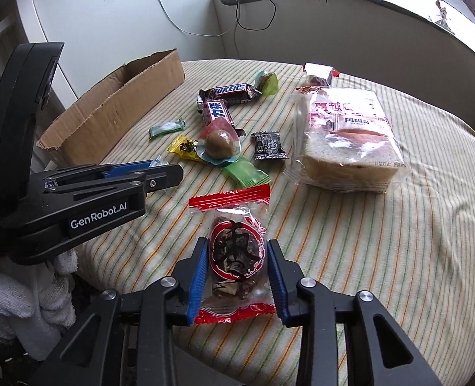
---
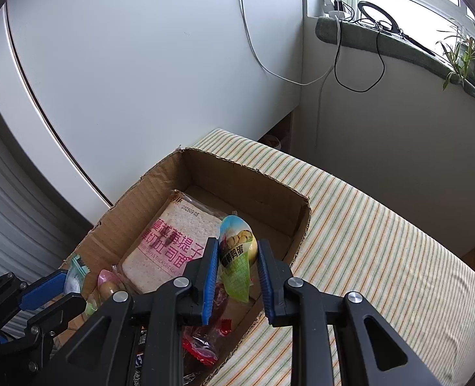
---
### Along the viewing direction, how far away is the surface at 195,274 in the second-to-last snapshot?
Estimated at 3.3 in.

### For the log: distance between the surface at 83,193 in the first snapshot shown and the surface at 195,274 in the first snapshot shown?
Best guess: 2.7 in.

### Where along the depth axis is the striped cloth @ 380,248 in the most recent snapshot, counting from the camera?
It's roughly 7.2 in from the lens.

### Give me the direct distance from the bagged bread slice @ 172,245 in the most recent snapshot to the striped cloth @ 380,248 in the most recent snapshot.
It's about 9.0 in.

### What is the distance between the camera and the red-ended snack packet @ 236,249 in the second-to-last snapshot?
The red-ended snack packet @ 236,249 in the second-to-last snapshot sits about 4.1 in away.

